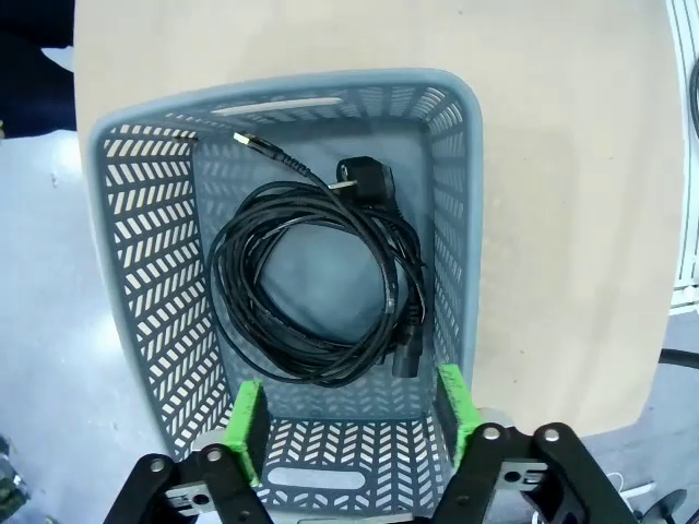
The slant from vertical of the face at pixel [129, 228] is 2°.
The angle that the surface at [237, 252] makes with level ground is 19°.
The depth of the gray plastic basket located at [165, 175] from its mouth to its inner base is 12.2cm.
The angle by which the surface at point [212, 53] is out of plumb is 90°.
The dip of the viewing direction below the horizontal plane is 72°.
